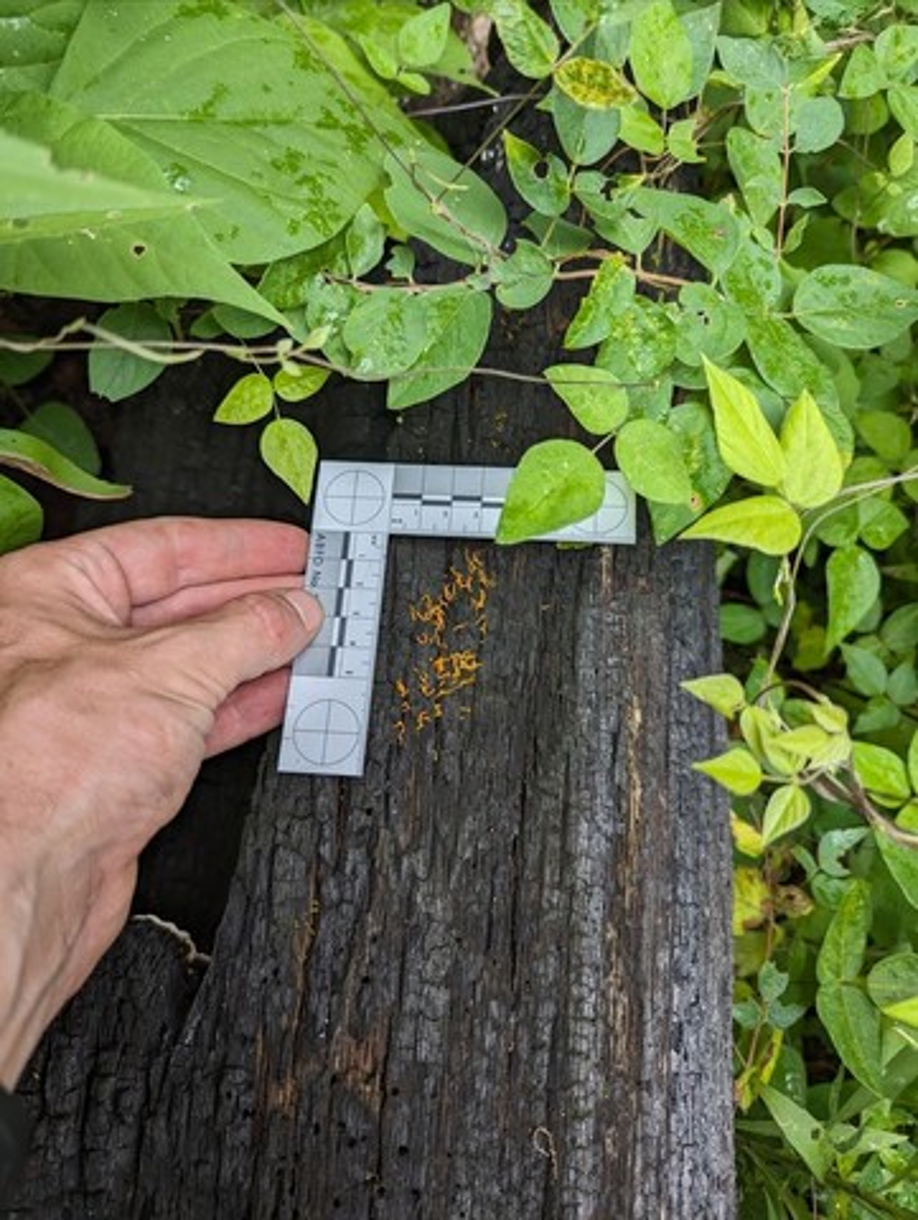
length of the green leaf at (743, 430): 0.042m
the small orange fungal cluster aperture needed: 0.023m
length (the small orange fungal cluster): 0.068m
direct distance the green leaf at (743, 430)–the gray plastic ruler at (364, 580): 0.142m
